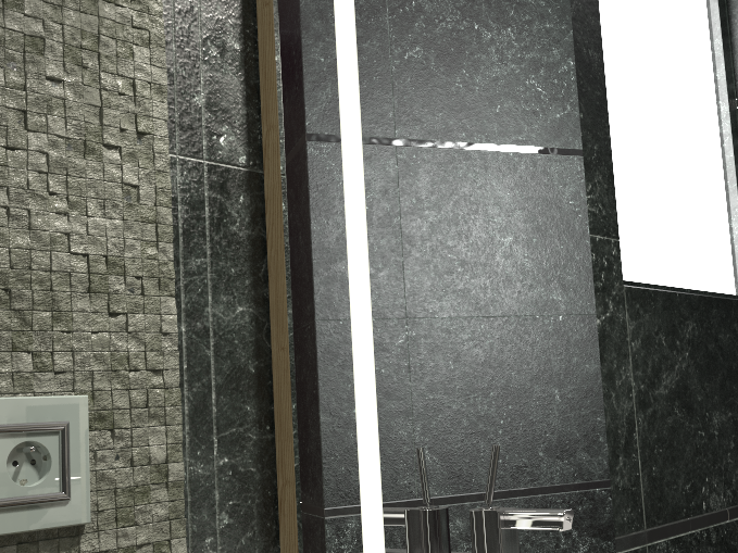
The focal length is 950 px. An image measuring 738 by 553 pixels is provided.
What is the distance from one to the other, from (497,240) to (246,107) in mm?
453

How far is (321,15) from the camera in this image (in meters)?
1.27

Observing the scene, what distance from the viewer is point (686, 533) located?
1.83 metres

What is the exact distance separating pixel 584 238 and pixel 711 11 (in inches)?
59.2

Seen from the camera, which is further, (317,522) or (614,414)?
(614,414)

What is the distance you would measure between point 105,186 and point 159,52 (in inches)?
7.1

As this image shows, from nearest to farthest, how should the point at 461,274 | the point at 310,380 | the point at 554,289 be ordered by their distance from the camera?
1. the point at 310,380
2. the point at 461,274
3. the point at 554,289

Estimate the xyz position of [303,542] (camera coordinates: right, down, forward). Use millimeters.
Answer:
(-75, 311, 1115)

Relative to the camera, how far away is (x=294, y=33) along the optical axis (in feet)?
4.03

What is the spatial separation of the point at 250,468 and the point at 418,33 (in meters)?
0.67

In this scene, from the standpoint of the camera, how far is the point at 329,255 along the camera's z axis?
3.98ft

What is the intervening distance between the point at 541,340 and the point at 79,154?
0.77m

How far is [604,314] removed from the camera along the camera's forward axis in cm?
173

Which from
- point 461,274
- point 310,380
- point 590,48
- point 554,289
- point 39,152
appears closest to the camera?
point 39,152

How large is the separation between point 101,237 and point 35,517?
29 cm

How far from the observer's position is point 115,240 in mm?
1059

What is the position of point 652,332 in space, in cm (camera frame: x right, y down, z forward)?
(57, 11, 185)

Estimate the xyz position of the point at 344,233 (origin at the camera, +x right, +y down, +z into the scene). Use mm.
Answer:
(-30, -56, 1235)

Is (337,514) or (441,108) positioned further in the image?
(441,108)

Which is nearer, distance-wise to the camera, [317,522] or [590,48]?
[317,522]

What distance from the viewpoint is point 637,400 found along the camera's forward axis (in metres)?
1.77

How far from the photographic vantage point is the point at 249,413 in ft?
3.77

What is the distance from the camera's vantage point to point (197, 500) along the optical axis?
1.08 metres
